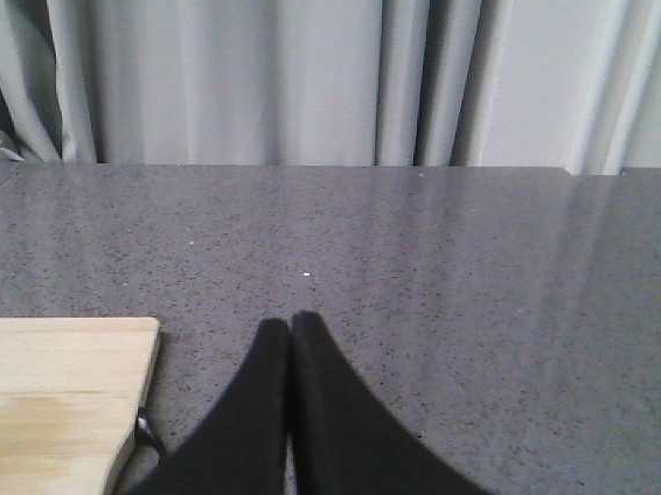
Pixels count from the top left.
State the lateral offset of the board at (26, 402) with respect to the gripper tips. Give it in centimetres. 15.4 centimetres left to line up with the board at (26, 402).
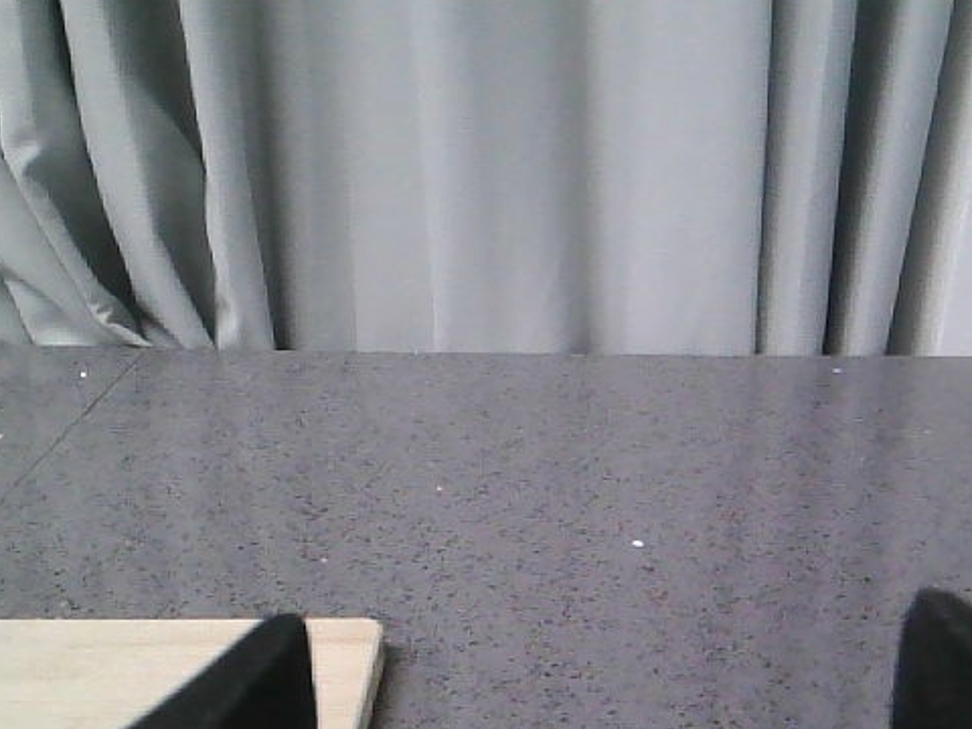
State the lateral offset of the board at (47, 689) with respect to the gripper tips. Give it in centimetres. 20.6 centimetres left to line up with the board at (47, 689).
